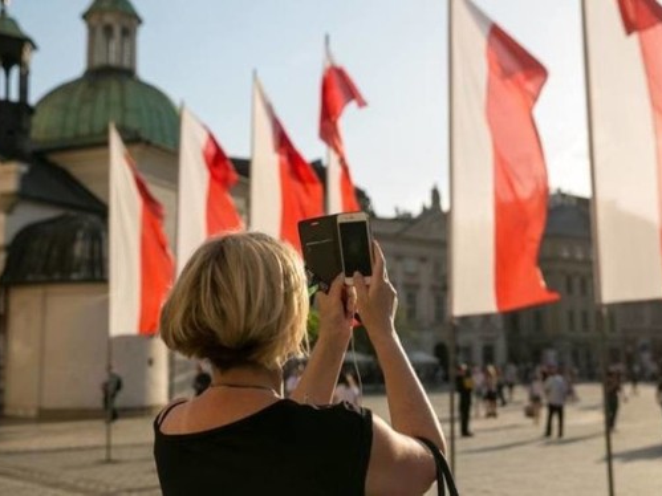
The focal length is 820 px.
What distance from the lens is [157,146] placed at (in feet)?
122

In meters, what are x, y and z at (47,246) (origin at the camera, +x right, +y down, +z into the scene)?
(-10.98, -0.08, 31.86)

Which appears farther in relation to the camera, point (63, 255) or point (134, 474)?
point (63, 255)

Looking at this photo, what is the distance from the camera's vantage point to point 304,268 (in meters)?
2.57

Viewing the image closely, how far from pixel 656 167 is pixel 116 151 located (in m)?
11.8

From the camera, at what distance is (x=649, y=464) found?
15.9 m

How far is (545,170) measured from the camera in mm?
9909

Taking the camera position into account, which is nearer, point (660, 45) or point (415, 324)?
point (660, 45)

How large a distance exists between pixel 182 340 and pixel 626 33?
7906mm

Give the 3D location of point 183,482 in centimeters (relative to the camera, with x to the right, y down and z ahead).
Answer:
(-41, 65, 229)

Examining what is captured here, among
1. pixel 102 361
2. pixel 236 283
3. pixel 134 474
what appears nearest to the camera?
pixel 236 283

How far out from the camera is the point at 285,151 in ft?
55.0

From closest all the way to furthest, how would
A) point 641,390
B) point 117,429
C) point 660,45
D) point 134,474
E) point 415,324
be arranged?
point 660,45 < point 134,474 < point 117,429 < point 641,390 < point 415,324

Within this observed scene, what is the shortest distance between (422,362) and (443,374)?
1169 centimetres

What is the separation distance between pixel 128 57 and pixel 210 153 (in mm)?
28264

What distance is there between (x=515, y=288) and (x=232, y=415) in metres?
8.02

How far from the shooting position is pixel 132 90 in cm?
4049

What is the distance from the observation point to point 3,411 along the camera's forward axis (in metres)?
31.9

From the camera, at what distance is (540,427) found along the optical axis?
25.4 metres

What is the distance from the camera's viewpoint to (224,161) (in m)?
17.5

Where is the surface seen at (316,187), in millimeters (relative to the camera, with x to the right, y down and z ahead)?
(-296, -1225, 16733)

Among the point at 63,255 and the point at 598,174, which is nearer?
the point at 598,174

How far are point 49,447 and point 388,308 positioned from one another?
1966cm
